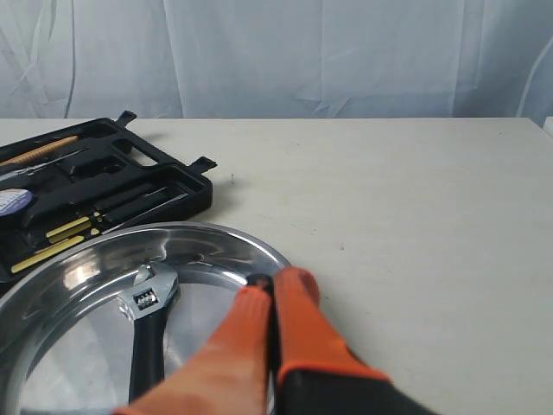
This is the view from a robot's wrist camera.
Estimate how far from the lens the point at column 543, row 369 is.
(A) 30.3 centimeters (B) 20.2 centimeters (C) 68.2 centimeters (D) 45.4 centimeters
(A)
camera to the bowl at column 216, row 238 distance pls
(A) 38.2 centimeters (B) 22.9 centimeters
(A)
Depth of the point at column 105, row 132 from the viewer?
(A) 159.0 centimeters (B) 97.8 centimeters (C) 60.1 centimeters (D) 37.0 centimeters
(C)
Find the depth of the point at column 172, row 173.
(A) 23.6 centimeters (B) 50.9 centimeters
(B)
